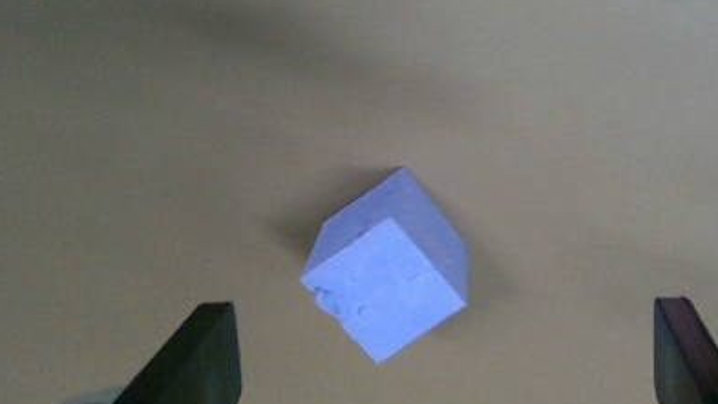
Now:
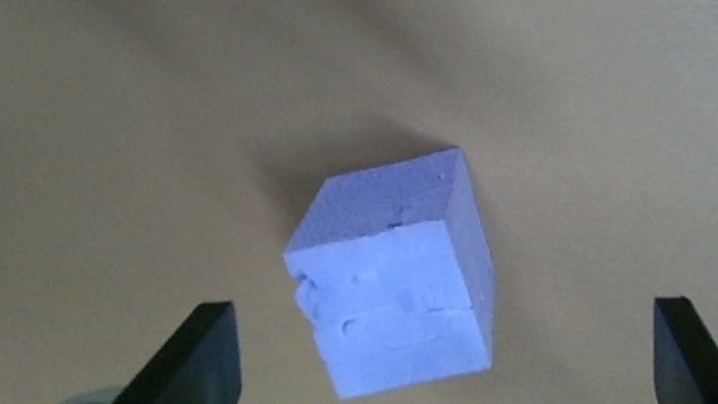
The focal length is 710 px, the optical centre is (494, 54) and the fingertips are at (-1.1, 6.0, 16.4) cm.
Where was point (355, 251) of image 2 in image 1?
[343, 259]
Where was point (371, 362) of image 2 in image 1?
[387, 330]
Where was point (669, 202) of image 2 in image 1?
[564, 149]
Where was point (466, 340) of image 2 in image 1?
[441, 292]
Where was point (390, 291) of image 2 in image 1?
[378, 277]
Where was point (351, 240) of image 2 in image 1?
[338, 253]
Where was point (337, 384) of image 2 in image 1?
[371, 355]
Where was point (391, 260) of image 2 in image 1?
[369, 256]
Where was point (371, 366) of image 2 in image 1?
[388, 333]
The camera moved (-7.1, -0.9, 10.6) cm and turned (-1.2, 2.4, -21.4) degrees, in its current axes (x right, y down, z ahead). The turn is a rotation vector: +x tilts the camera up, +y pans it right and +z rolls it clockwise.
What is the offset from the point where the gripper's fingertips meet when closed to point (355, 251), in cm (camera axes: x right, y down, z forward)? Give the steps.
In image 1: (343, 259)
Lens distortion: small
Corrected for the turn = (343, 259) rotated by (1.2, -2.4, 21.4) degrees = (251, 171)
Parallax in x = 251 - 355 = -104 px
Pixels from centre = 251 - 494 = -243 px
Depth = (focal length × move right - pixels from centre × move ahead) / parallax = (710 × (-7.1) - (-243) × 10.6) / (-104) = (-5041 - (-2575.8)) / (-104) = -2465.2 / (-104) = 23.7 cm
Right of the camera = (x - centre x) × depth / focal length = (355 - 494) × 23.7 / 710 = -4.6 cm
Down from the camera = (y - centre y) × depth / focal length = (251 - 54) × 23.7 / 710 = 6.6 cm
Offset = (right, down, depth) - fingertips = (-4.6, 6.6, 23.7) - (-1.1, 6.0, 16.4) = (-3.5, 0.6, 7.3) cm
Is that point where the fingertips would close? no
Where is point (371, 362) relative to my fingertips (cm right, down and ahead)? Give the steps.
In image 1: (387, 330)
Lens distortion: small
Corrected for the turn = (387, 330) rotated by (1.2, -2.4, 21.4) degrees = (267, 252)
Parallax in y = 252 - 362 = -110 px
Pixels from centre = 252 - 54 = 198 px
Depth = (focal length × move down - pixels from centre × move ahead) / parallax = (710 × (-0.9) - 198 × 10.6) / (-110) = (-639 - 2098.8) / (-110) = -2737.8 / (-110) = 24.9 cm
Right of the camera = (x - centre x) × depth / focal length = (371 - 494) × 24.9 / 710 = -4.3 cm
Down from the camera = (y - centre y) × depth / focal length = (362 - 54) × 24.9 / 710 = 10.8 cm
Offset = (right, down, depth) - fingertips = (-4.3, 10.8, 24.9) - (-1.1, 6.0, 16.4) = (-3.2, 4.8, 8.5) cm
Is that point where the fingertips would close? no
